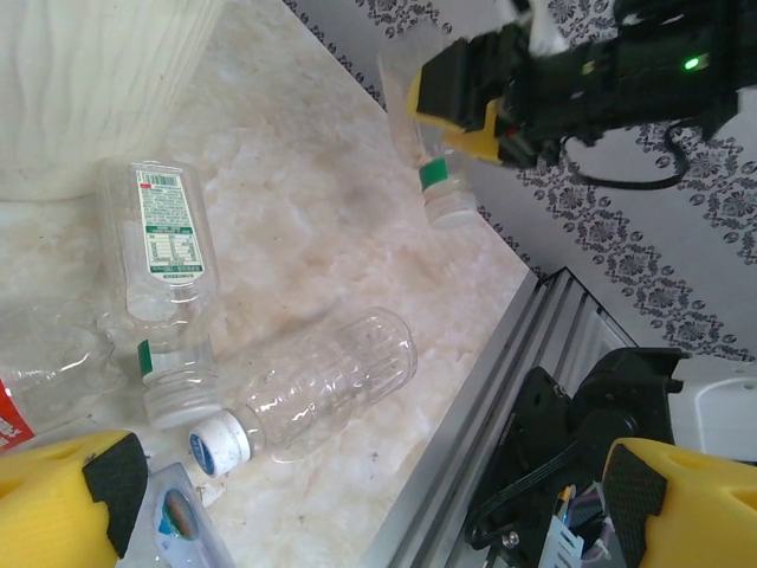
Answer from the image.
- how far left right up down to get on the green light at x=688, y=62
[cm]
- Right 16.7 cm, up 7.2 cm
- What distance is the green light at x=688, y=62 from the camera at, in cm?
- 24.5 cm
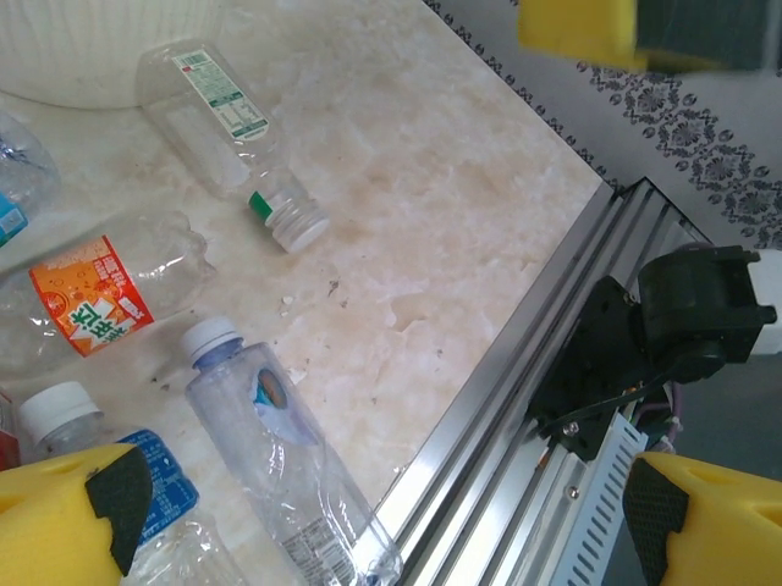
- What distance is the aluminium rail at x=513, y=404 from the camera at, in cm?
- 40.0 cm
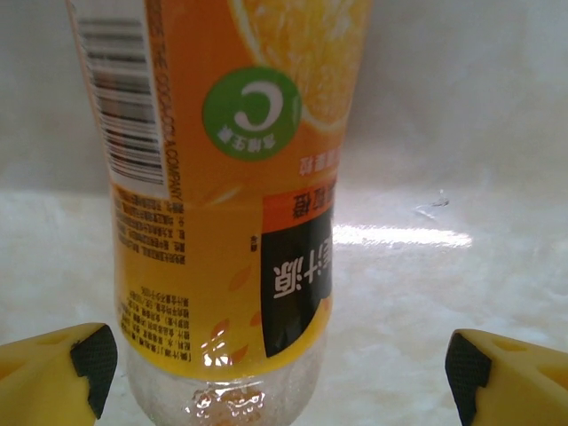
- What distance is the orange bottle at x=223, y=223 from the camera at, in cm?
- 6.5 cm
